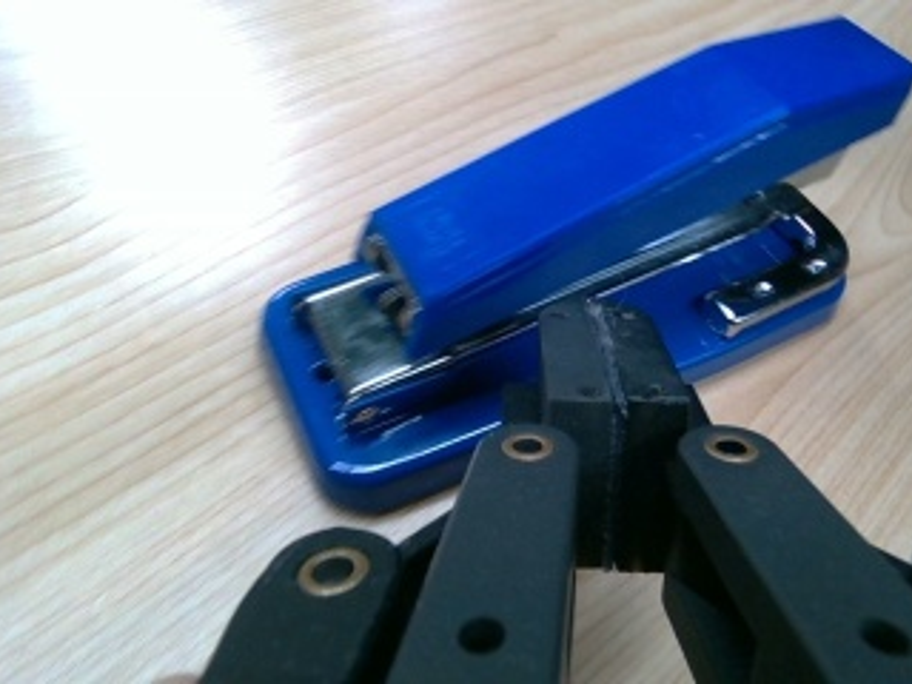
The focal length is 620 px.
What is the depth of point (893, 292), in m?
0.166
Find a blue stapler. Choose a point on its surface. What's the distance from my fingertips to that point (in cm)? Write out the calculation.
Where the fingertips would meet: at (582, 353), depth ≈ 11.2 cm
Blue stapler: at (631, 206), depth ≈ 10.2 cm
Ahead = object depth - fingertip depth = 10.2 - 11.2 = -1.0 cm
Right of the fingertips ≈ 0.7 cm
Down from the fingertips ≈ -2.4 cm
Distance = sqrt(ahead^2 + right^2 + down^2) = sqrt((-1.0)^2 + 0.7^2 + (-2.4)^2) = 2.7 cm
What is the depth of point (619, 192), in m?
0.102
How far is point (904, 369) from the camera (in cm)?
15.1
